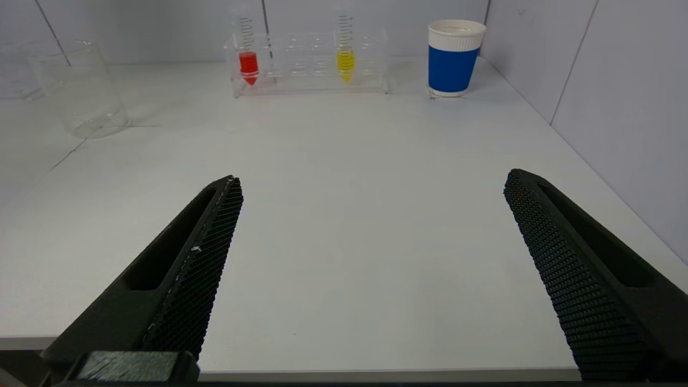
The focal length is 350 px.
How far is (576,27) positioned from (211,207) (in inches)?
17.90

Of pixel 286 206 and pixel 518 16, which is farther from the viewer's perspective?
pixel 518 16

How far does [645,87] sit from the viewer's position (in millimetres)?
301

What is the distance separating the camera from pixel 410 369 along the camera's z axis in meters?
0.211

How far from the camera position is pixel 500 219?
312mm

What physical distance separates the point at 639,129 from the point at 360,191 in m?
0.256

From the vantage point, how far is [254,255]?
0.287 metres

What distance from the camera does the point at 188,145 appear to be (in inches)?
16.87

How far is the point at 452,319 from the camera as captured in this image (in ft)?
0.777

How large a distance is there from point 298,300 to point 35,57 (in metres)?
0.405

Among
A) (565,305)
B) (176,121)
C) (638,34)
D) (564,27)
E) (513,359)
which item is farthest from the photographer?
(176,121)

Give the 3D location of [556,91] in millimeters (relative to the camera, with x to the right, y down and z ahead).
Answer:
(260, -133, 432)

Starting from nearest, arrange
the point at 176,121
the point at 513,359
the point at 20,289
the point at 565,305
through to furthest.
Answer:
1. the point at 565,305
2. the point at 513,359
3. the point at 20,289
4. the point at 176,121

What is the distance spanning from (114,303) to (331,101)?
0.474 metres

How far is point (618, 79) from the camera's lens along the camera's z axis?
1.083ft

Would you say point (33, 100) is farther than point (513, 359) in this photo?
Yes

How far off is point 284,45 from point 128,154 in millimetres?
370

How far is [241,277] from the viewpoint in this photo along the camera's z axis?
27.0 centimetres

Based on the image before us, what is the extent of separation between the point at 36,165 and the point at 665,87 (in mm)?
631

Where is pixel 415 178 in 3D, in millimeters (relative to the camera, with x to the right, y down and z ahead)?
(71, -21, 363)

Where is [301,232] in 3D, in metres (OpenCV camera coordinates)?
(-0.040, 0.030, 0.306)

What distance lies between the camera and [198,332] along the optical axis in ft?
0.284

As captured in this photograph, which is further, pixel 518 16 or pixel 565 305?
pixel 518 16
